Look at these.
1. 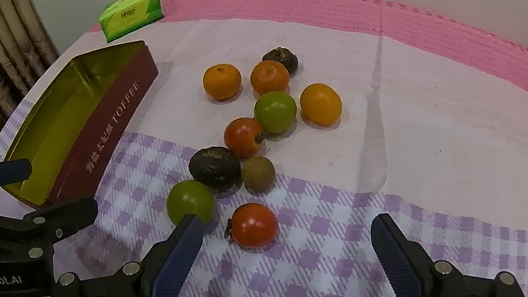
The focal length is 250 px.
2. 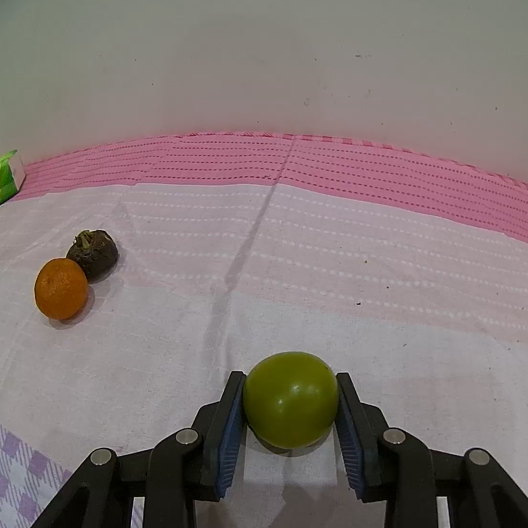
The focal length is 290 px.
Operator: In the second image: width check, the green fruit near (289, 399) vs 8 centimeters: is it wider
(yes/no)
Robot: No.
